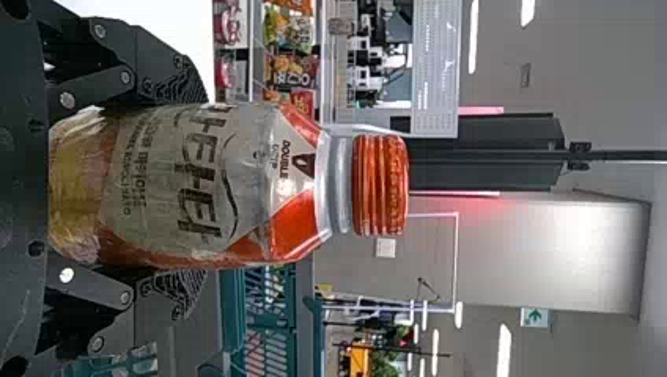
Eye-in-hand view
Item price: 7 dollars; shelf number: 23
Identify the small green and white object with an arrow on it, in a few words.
An exit sign
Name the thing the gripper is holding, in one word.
Bottle
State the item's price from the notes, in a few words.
7 dollars
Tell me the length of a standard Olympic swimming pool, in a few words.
50 metres
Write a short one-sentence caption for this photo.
A robot gripper holds a drink with an orange cap in a bright indoor space.
Please report the distance between the lens and the spot at (x=271, y=319). Answer in m.
The distance from the camera to the spot at (x=271, y=319) is 0.55 m.
